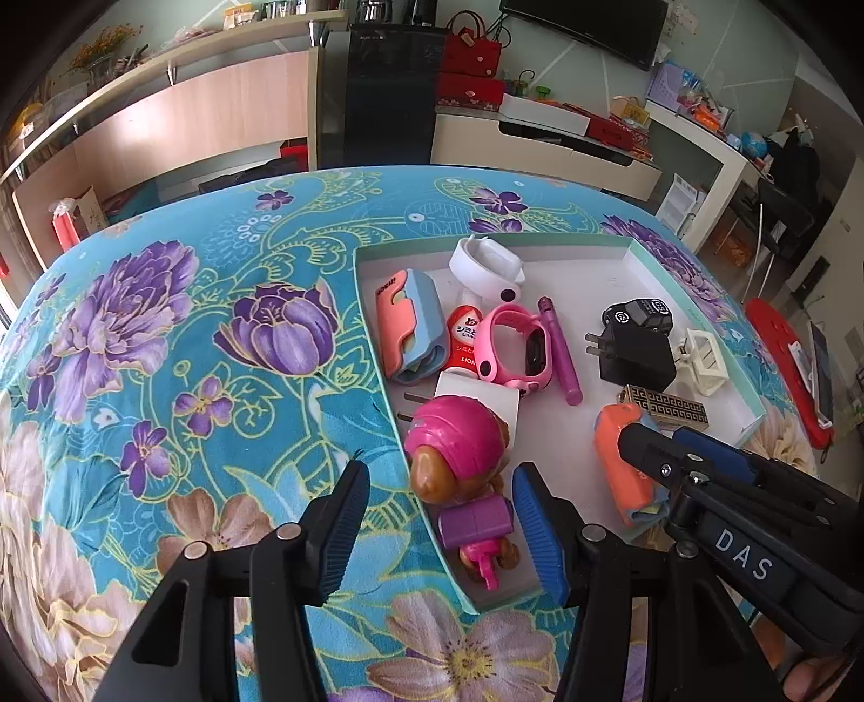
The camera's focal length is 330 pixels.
### Could a parallel gripper set to 8 cm close around the toy puppy at (457, 439)?
Yes.

### Compute the norm of the vector from the tray at (586, 274) to the toy puppy at (457, 439).
23.7 cm.

### Range to the purple lighter at (562, 362)?
19.4 cm.

### Give me the depth of the flowery cloth at (190, 386).
16.9 cm.

